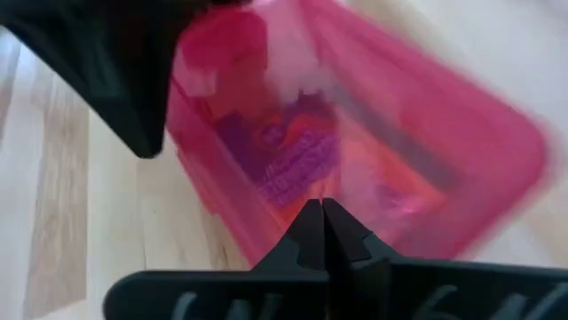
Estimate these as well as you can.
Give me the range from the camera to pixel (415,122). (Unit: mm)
I'd estimate 187 millimeters.
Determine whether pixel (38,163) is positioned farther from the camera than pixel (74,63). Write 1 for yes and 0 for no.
1
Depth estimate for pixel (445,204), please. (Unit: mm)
I'd say 160 millimeters.
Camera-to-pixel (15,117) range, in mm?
Roughly 288 millimeters from the viewpoint.
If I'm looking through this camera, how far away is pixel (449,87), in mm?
197 millimeters, roughly.
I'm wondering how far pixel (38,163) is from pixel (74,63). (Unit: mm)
Around 196 millimeters, point to point.
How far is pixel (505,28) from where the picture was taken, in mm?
222 millimeters.
